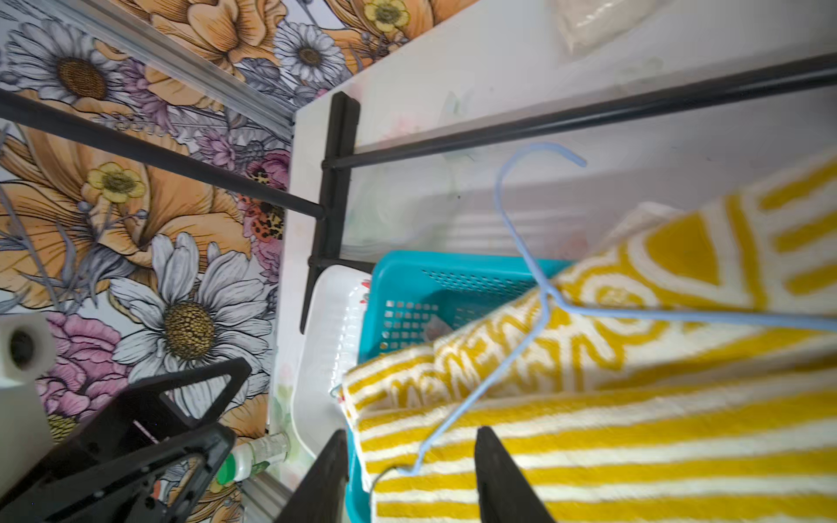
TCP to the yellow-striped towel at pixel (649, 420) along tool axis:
1.1 in
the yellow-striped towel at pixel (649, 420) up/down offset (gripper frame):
down 1.0 in
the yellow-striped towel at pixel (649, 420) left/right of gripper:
right
